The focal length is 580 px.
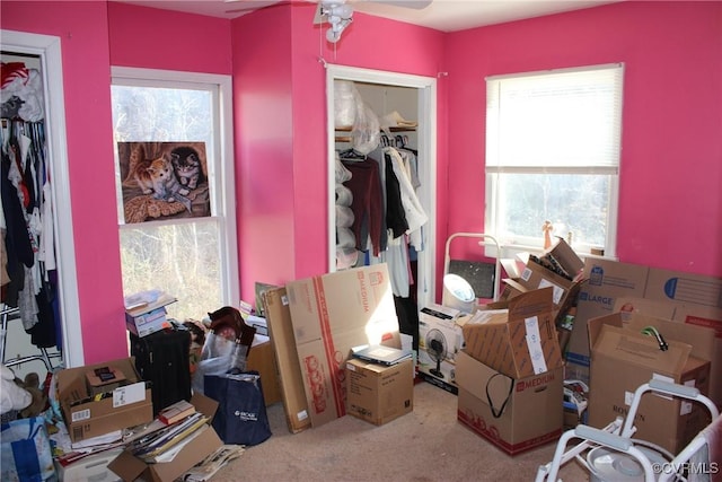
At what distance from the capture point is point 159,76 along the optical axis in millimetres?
3633

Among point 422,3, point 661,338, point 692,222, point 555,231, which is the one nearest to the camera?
point 422,3

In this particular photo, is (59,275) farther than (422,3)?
Yes

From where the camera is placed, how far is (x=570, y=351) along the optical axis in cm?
359

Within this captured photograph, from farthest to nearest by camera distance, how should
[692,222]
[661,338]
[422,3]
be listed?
1. [692,222]
2. [661,338]
3. [422,3]

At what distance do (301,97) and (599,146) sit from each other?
1869 millimetres

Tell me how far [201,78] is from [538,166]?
2.32 meters

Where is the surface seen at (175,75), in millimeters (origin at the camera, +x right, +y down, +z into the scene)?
(-1188, -1061, 3693)

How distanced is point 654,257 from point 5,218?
3.56 m

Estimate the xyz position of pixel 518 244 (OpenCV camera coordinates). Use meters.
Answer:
(1.12, 0.02, 4.09)

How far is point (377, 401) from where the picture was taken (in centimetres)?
327

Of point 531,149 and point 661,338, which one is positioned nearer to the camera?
point 661,338

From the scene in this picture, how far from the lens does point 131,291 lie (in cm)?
376

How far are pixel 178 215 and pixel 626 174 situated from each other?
286 centimetres

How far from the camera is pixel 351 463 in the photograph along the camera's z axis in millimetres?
2945

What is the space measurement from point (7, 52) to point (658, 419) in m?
3.52

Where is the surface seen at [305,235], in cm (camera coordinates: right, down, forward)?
(-35, -4, 361)

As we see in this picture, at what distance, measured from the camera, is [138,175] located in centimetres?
363

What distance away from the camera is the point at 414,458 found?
2984 mm

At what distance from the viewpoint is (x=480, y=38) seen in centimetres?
409

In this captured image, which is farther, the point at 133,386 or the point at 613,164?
the point at 613,164

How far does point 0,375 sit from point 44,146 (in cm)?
113

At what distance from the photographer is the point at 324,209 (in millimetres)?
3676
